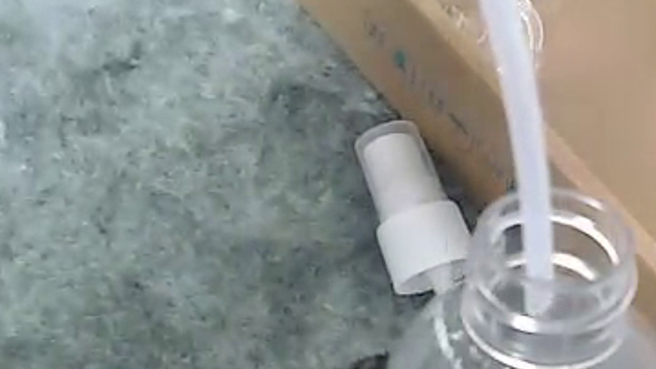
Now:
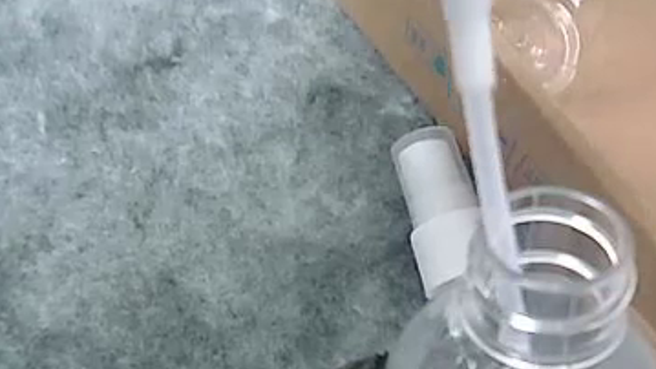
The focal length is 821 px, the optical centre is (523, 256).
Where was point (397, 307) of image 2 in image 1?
[366, 303]
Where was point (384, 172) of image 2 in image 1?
[350, 168]
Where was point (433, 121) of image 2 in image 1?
[398, 115]
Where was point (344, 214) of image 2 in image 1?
[310, 212]
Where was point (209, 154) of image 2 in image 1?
[171, 156]
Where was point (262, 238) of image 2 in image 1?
[227, 239]
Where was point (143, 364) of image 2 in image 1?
out of view
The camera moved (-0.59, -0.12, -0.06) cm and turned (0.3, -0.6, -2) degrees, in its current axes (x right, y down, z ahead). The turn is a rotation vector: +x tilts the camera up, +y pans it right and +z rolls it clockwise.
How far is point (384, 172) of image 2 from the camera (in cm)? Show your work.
Match in image 1: (350, 168)
Lens distortion: small
With the camera's turn undone = (350, 168) rotated by (-0.3, 0.6, 2) degrees = (362, 167)
Disparity in x = 362 - 384 = -22 px
Pixels from centre = 362 - 523 = -161 px
Depth = (focal length * move right - pixels from centre * move ahead) / disparity = (821 * (-0.59) - (-161) * (-0.06)) / (-22) = (-484.39 - 9.66) / (-22) = -494.05 / (-22) = 22.5 cm
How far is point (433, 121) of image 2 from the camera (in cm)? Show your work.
Match in image 1: (398, 115)
Lens distortion: small
With the camera's turn undone = (398, 115) rotated by (-0.3, 0.6, 2) degrees = (412, 116)
Disparity in x = 412 - 433 = -21 px
Pixels from centre = 412 - 523 = -111 px
Depth = (focal length * move right - pixels from centre * move ahead) / disparity = (821 * (-0.59) - (-111) * (-0.06)) / (-21) = (-484.39 - 6.66) / (-21) = -491.05 / (-21) = 23.4 cm
